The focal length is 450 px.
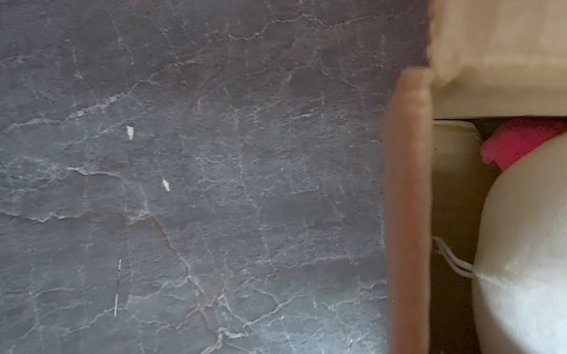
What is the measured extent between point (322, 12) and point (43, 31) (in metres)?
0.134

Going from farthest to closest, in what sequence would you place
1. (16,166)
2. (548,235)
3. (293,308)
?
(16,166), (293,308), (548,235)

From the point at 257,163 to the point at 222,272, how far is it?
5.3cm

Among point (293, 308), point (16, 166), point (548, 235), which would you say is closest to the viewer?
point (548, 235)

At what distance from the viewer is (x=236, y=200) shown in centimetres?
23.6

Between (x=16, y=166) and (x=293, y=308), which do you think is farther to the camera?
(x=16, y=166)

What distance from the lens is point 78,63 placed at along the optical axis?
247mm

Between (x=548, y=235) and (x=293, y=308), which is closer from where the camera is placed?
(x=548, y=235)

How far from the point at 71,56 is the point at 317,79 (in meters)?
0.118

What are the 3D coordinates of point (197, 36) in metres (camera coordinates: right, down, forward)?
(-0.040, -0.066, 0.234)

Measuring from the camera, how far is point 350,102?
0.221 meters

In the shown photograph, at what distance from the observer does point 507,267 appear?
13.5 centimetres

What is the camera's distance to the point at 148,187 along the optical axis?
0.245 meters

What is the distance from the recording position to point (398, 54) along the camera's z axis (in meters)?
0.214

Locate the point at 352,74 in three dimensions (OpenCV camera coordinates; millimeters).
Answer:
(35, -48, 220)

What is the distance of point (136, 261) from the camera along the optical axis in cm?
24.8

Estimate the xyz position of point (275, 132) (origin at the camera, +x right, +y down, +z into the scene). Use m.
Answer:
(-0.002, -0.021, 0.230)

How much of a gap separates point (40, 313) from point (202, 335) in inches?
3.01

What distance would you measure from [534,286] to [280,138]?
0.137 meters

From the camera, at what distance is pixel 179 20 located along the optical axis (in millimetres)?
235

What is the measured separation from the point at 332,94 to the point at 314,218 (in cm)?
5.8

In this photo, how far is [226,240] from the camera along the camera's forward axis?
23.9cm
